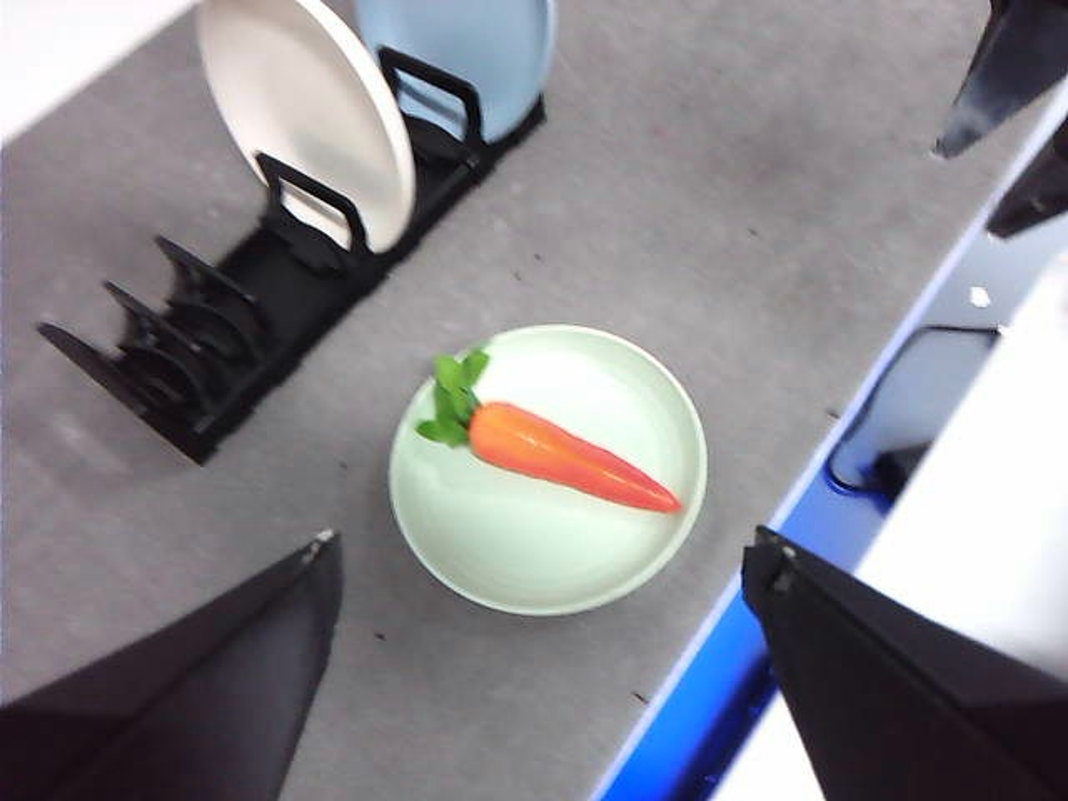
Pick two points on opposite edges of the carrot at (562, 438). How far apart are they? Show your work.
Actual size ≈ 14.4 cm
Edges: (434, 386), (641, 470)
Apparent size = √((641 - 434)² + (470 - 386)²) = 223 px
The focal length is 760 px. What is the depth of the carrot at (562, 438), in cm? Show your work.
Distance from the camera = focal length · actual size / apparent size = 760 · 14.4 / 223 = 49.1 cm
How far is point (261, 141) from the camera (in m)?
0.59
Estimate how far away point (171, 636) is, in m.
0.09
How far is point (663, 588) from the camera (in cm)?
46.1
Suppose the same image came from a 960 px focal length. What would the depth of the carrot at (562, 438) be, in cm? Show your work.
Distance from the camera = focal length · actual size / apparent size = 960 · 14.4 / 223 = 62.0 cm
